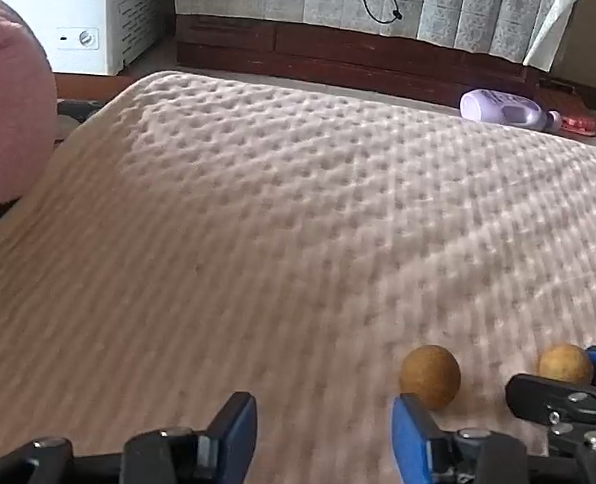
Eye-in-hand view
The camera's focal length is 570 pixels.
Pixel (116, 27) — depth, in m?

approx. 1.557 meters

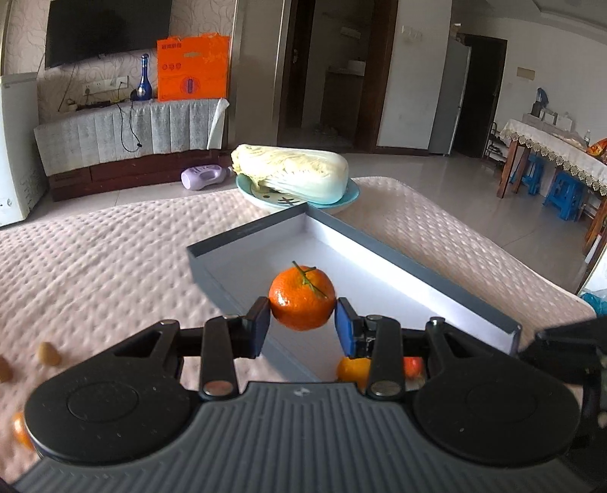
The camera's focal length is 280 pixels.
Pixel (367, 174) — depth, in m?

approx. 2.197 meters

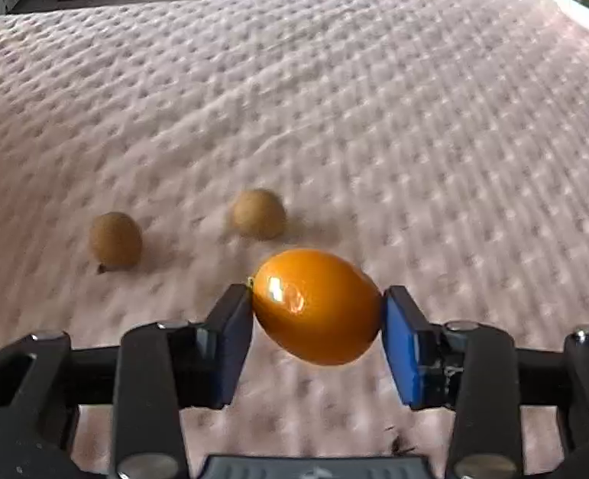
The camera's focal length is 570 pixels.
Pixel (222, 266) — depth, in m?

approx. 0.250 meters

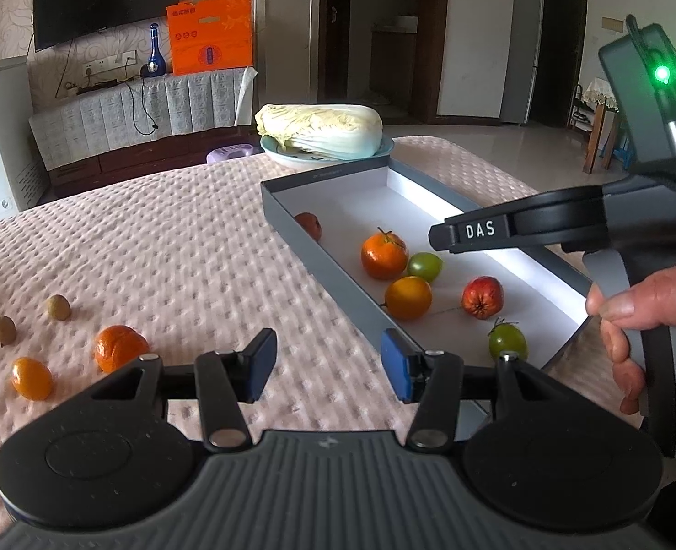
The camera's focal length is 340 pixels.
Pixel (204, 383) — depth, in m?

approx. 0.083 meters

